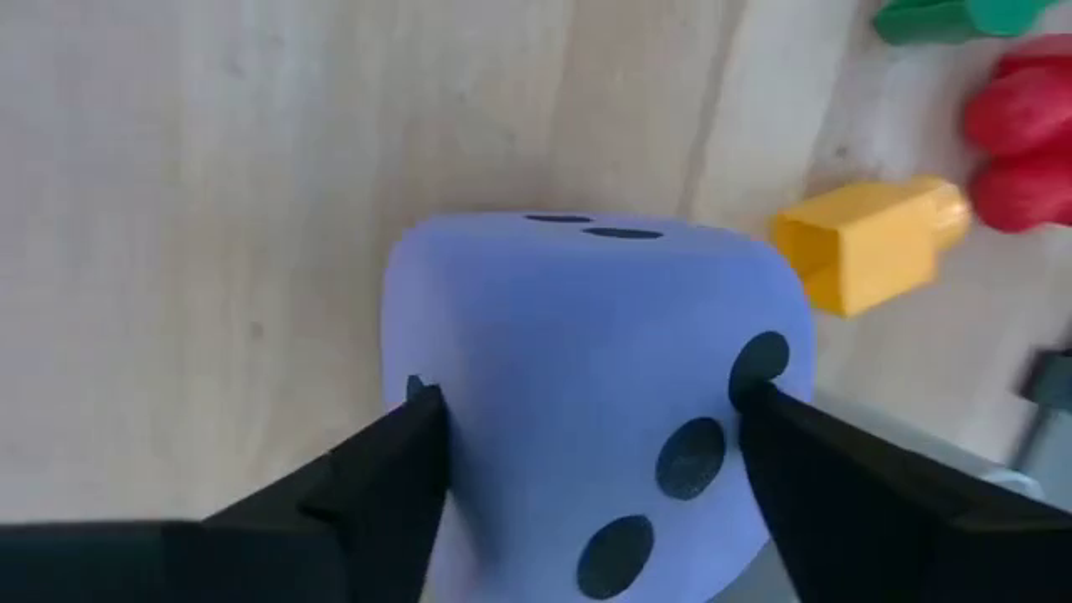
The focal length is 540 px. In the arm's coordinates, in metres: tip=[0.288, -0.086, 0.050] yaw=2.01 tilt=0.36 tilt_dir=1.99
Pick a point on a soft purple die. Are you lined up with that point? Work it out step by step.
Soft purple die: pixel (582, 319)
Going straight down, the gripper lands at: (590, 401)
Offset right in the picture ~ -0.011 m
Offset up in the picture ~ 0.026 m
Picture right, in the arm's axes = (cos(yaw), sin(yaw)) = (cos(2.01), sin(2.01)) = (-0.425, 0.905)
Picture up, in the arm's axes = (-sin(yaw), cos(yaw)) = (-0.905, -0.425)
Move = offset right * picture right + offset up * picture up = -0.011 * (-0.425, 0.905) + 0.026 * (-0.905, -0.425) = (-0.019, -0.021) m
Target = tip + move = (0.288, -0.086) + (-0.019, -0.021) = (0.269, -0.107) m
Distance to move = sqrt((-0.019)**2 + (-0.021)**2) = 0.028 m
Lined up (within 0.02 m)? 0.028 >= 0.02, so no
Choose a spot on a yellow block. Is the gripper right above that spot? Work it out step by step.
Yellow block: pixel (861, 237)
Going straight down, the gripper lands at: (590, 401)
Offset right in the picture ~ 0.093 m
Offset up in the picture ~ 0.022 m
Picture right, in the arm's axes = (cos(yaw), sin(yaw)) = (cos(2.01), sin(2.01)) = (-0.425, 0.905)
Picture up, in the arm's axes = (-sin(yaw), cos(yaw)) = (-0.905, -0.425)
Move = offset right * picture right + offset up * picture up = 0.093 * (-0.425, 0.905) + 0.022 * (-0.905, -0.425) = (-0.059, 0.075) m
Target = tip + move = (0.288, -0.086) + (-0.059, 0.075) = (0.229, -0.011) m
Distance to move = sqrt((-0.059)**2 + 0.075**2) = 0.095 m
Lined up (within 0.02 m)? 0.095 >= 0.02, so no
